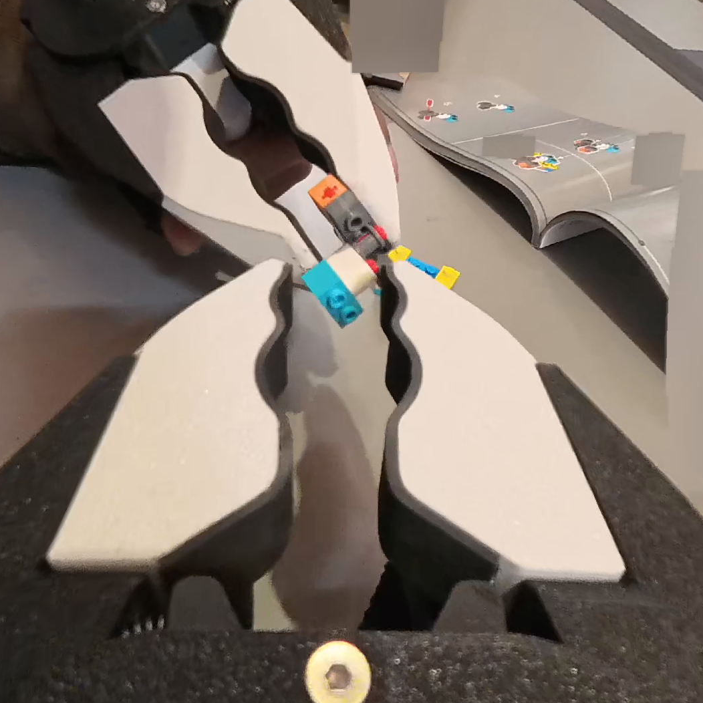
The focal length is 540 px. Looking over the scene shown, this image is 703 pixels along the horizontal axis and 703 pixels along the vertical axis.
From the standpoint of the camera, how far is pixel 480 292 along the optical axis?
26.1 cm

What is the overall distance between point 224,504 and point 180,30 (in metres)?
0.161

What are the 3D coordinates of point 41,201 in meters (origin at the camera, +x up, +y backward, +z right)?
(0.075, -0.257, -0.154)

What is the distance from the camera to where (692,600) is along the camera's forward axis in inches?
2.56

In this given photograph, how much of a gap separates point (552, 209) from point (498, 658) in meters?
0.270

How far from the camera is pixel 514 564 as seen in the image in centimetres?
6.7

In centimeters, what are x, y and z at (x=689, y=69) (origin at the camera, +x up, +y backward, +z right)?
(26.9, -49.3, 31.9)

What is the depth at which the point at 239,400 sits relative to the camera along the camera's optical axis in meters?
0.086

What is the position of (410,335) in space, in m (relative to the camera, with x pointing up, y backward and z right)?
(0.004, -0.101, 0.011)

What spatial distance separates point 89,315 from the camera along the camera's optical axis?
8.59 inches

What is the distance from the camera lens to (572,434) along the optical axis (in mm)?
84

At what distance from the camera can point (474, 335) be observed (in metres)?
0.103

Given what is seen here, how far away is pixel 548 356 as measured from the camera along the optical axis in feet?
0.791

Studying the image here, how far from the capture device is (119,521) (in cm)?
6.9

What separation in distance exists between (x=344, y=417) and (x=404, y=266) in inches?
3.82
